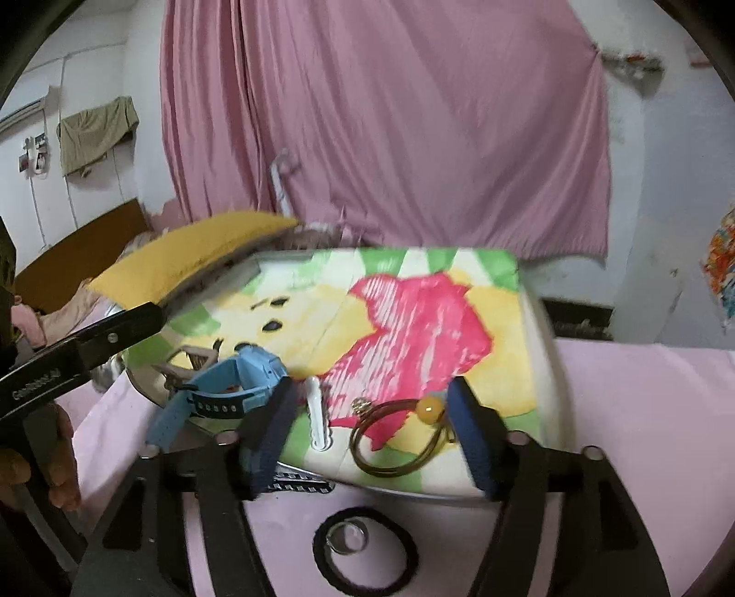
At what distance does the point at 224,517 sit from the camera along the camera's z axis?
4.3cm

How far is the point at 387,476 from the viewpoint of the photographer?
0.456 ft

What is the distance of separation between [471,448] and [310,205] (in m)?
1.407

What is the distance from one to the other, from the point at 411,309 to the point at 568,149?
1.102 m

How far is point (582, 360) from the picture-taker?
189mm

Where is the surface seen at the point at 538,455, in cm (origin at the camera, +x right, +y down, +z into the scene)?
(4.9, 4.2, 6.3)

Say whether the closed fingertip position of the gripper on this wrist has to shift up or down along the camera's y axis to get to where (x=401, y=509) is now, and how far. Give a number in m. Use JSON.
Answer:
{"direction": "down", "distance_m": 0.072}

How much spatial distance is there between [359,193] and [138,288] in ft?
3.382

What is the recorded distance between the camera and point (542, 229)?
39.58 inches

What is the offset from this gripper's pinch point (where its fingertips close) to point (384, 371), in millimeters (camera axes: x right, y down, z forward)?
(10, 10, 82)

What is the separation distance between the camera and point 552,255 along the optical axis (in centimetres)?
107.8

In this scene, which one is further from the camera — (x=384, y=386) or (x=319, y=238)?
(x=319, y=238)

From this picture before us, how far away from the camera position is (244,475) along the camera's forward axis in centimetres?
6.2

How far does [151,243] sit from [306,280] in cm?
61.7

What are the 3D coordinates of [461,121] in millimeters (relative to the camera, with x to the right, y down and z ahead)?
(351, -720, 866)

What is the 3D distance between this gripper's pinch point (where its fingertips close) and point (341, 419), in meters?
0.064

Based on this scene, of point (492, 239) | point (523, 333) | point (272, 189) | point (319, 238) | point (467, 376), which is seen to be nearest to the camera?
point (467, 376)

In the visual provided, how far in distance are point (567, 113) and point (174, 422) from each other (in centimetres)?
132.9

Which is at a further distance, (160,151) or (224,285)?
(160,151)

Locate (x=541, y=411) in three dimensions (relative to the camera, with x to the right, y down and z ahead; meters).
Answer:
(0.114, 0.067, 0.153)

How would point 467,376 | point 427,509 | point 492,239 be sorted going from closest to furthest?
point 427,509 < point 467,376 < point 492,239

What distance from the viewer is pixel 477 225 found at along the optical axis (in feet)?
3.670

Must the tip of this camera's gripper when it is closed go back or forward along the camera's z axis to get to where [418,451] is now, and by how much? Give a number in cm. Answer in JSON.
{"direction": "forward", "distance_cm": 2.3}

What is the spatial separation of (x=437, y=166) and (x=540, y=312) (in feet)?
3.344

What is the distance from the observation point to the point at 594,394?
15.9 cm

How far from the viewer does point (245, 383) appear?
185 mm

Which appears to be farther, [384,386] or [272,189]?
[272,189]
